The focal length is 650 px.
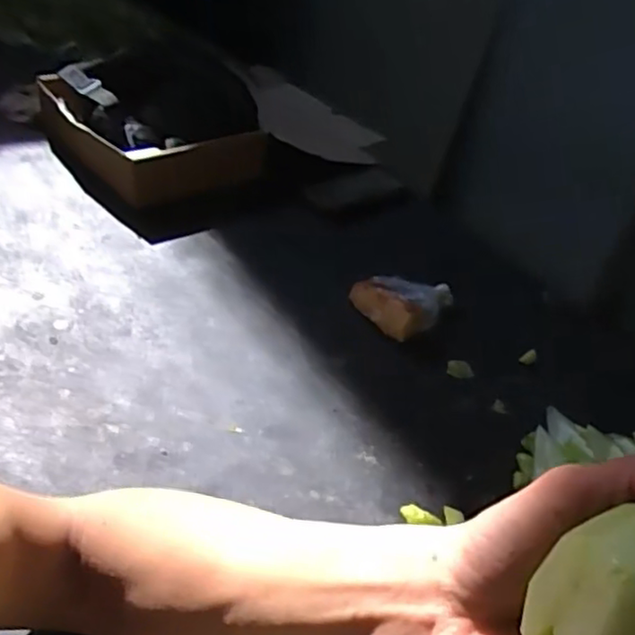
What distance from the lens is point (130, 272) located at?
28.73 inches

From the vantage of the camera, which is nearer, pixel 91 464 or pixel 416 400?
pixel 91 464

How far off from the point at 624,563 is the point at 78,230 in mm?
709

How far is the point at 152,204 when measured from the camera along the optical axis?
2.811 feet

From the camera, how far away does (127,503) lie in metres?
0.38

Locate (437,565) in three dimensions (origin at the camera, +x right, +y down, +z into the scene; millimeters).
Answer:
(48, 100, 264)

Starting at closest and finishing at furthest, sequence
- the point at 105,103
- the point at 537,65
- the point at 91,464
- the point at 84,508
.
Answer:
1. the point at 84,508
2. the point at 91,464
3. the point at 105,103
4. the point at 537,65

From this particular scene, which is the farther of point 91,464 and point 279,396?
point 279,396

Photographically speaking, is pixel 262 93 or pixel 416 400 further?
pixel 262 93

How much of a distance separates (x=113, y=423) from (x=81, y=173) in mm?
458

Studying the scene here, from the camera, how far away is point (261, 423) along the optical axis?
1.905 ft

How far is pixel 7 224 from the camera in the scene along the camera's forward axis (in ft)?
2.51

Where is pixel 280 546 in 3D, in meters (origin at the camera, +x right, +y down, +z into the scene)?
(-0.018, 0.112, 0.318)

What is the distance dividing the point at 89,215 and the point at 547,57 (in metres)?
1.02

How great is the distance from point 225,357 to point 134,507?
28.0 cm

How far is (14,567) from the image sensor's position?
33.1 centimetres

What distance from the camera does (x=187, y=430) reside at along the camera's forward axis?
561 mm

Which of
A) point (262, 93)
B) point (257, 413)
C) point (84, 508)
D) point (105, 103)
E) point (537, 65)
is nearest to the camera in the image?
point (84, 508)

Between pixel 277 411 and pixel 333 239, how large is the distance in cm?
34.4

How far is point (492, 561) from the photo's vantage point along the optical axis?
0.24 metres

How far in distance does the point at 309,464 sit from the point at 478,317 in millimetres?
345

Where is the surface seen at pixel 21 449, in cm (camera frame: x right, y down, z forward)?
(-23.5, 10.5, 51.9)

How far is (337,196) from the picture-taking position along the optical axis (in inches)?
35.33
